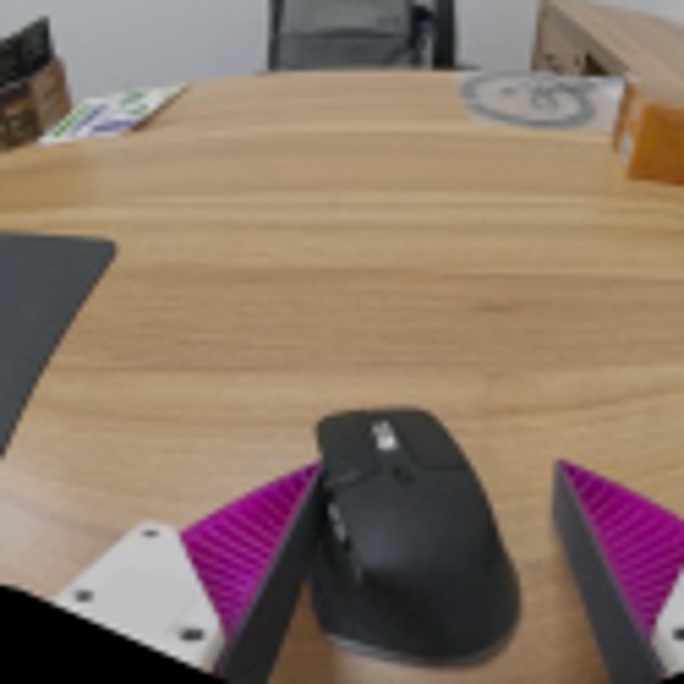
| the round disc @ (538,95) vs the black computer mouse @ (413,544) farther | round disc |
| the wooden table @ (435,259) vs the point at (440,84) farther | point at (440,84) |
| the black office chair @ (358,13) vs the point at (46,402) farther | black office chair @ (358,13) |
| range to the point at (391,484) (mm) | 154 |
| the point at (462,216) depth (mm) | 332 |
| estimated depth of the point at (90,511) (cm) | 21.2 |
